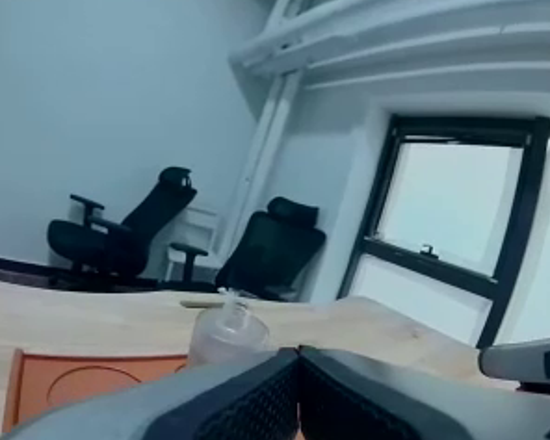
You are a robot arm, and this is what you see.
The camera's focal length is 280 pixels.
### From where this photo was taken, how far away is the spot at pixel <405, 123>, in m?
1.672

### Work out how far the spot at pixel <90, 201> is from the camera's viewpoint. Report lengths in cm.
168.2

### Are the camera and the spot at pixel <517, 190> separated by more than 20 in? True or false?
true

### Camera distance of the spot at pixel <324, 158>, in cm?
182.2

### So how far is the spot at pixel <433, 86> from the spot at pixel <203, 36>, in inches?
66.7

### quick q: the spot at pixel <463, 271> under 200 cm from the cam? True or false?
true

